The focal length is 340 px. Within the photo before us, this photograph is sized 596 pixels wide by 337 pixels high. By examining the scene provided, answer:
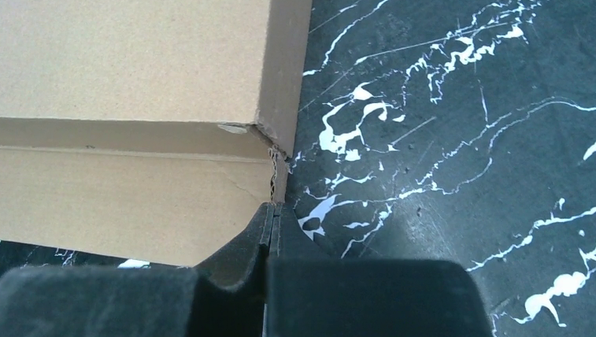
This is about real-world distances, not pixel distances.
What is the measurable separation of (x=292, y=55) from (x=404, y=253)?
0.11 m

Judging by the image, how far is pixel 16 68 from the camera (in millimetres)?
156

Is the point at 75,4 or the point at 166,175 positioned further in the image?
the point at 166,175

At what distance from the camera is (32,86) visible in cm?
15.2

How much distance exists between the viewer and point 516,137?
0.538 ft

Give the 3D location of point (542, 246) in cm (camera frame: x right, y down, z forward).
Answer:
(11.0, 3.5, 15.3)

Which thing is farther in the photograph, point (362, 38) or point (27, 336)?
point (362, 38)

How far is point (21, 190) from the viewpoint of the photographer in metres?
0.22

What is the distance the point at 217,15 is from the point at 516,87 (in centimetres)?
14.5

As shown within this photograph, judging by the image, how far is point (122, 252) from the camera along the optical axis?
0.19 meters

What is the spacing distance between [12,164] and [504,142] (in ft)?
0.97

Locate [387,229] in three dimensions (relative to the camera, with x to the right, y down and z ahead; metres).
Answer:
(0.044, 0.030, 0.169)

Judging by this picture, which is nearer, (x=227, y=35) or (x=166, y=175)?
(x=227, y=35)

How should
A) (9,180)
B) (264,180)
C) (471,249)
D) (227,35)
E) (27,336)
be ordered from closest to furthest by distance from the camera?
(27,336) < (227,35) < (471,249) < (264,180) < (9,180)

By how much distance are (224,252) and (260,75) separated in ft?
0.24

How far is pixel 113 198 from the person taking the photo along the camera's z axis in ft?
0.66

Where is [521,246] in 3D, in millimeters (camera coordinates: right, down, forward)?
(101, 36, 155)

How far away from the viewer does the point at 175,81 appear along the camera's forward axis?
13.7 centimetres

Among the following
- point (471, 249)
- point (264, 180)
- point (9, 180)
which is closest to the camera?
point (471, 249)

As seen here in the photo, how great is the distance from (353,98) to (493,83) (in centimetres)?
6.9

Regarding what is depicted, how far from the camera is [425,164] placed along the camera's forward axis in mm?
171

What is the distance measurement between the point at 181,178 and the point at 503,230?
0.17 metres

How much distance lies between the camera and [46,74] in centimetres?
15.2
